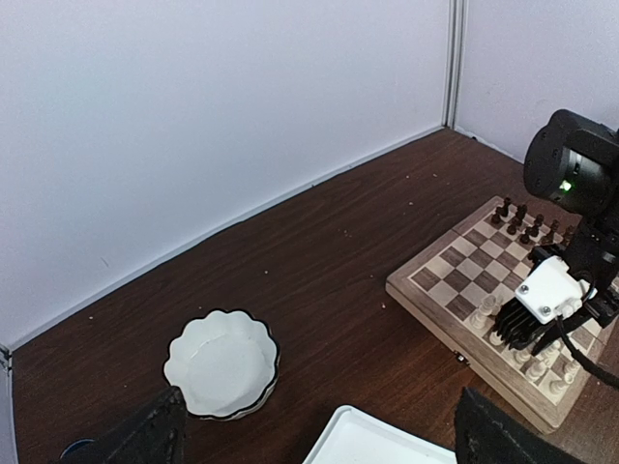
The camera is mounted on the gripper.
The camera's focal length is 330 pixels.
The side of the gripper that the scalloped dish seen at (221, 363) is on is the left.
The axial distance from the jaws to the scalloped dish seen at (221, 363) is 0.209 meters.
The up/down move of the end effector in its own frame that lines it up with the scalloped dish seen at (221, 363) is 0.200 meters down.
